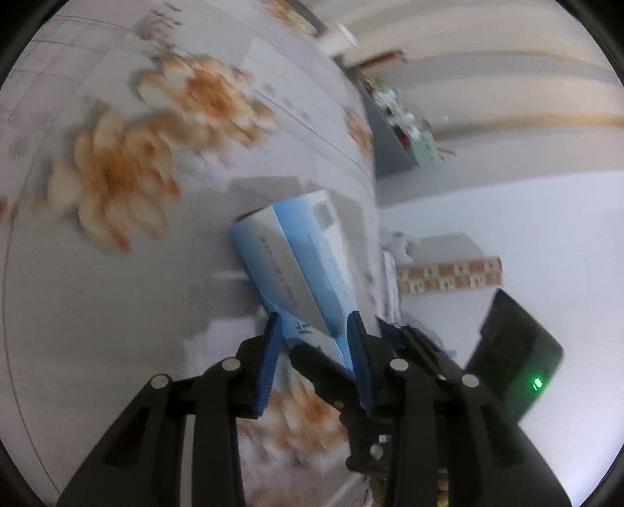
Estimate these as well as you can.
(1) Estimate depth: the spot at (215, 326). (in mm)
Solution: Depth: 146 millimeters.
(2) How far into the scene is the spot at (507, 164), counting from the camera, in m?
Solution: Around 0.856 meters.
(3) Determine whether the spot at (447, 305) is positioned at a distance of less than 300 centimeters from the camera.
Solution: yes
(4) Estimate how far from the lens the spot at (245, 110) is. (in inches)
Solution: I'd estimate 7.3 inches.
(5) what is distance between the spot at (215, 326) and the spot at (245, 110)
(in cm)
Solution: About 18.8 centimeters apart.
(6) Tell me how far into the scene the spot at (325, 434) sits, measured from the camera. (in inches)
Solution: The camera is 7.9 inches from the spot at (325, 434).
